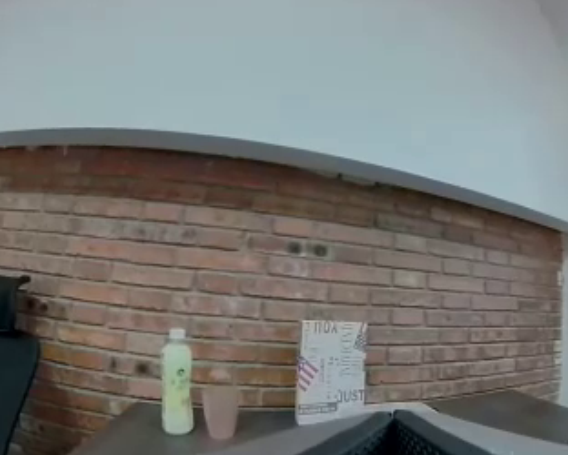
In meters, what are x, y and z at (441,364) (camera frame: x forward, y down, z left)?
(0.702, 0.443, -0.475)

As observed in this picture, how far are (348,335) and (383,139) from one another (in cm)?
55.1

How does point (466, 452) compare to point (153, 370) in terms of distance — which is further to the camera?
point (153, 370)

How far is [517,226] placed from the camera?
32.68 inches

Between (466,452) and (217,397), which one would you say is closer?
(466,452)

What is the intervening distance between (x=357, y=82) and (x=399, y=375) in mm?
909

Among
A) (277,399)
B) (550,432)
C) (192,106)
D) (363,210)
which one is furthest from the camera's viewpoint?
(363,210)

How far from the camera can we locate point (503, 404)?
53.9cm

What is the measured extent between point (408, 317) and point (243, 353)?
0.50 meters

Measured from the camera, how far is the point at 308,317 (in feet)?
2.47

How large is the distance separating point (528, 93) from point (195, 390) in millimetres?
1656

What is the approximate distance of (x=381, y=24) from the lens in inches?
34.30

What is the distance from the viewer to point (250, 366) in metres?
0.72

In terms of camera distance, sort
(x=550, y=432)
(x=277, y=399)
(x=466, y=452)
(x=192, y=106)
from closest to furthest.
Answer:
(x=466, y=452) → (x=550, y=432) → (x=277, y=399) → (x=192, y=106)

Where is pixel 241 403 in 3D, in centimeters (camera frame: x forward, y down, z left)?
(69.6, 46.3, 14.7)

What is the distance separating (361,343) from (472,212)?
63.9 cm

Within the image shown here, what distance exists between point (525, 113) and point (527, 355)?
1021 millimetres

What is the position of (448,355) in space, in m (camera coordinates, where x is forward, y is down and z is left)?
(0.708, 0.417, -0.505)

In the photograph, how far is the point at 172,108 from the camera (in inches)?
29.76

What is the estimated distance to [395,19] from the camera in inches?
34.88

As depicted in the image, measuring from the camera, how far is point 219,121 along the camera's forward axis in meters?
0.75

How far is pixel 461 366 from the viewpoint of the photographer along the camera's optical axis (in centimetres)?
69.6

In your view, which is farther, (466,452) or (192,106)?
(192,106)
